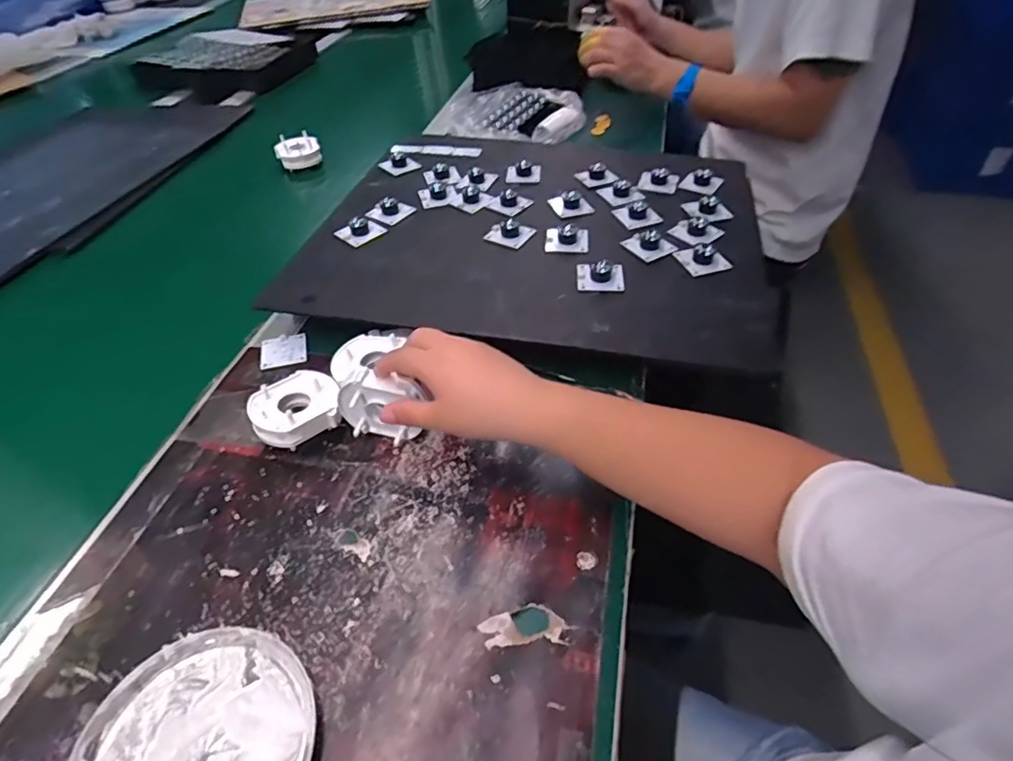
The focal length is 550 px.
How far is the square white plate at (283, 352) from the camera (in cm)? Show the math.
Edges: (260, 355), (306, 346)
Real size ≈ 4.7 cm
Apparent size = √((306 - 260)² + (355 - 346)²) = 47 px
Distance from the camera = focal length × real size / apparent size = 550 × 4.7 / 47 = 55.0 cm
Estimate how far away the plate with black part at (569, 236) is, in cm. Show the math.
Edges: (545, 239), (588, 239)
Real size ≈ 4.6 cm
Apparent size = 588 - 545 = 43 px
Distance from the camera = focal length × real size / apparent size = 550 × 4.6 / 43 = 58.8 cm
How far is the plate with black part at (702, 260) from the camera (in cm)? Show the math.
Edges: (672, 254), (732, 266)
Real size ≈ 6.1 cm
Apparent size = √((732 - 672)² + (266 - 254)²) = 61 px
Distance from the camera = focal length × real size / apparent size = 550 × 6.1 / 61 = 55.0 cm
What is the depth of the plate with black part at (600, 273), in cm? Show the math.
Edges: (576, 276), (623, 276)
Real size ≈ 4.6 cm
Apparent size = 623 - 576 = 47 px
Distance from the camera = focal length × real size / apparent size = 550 × 4.6 / 47 = 53.8 cm
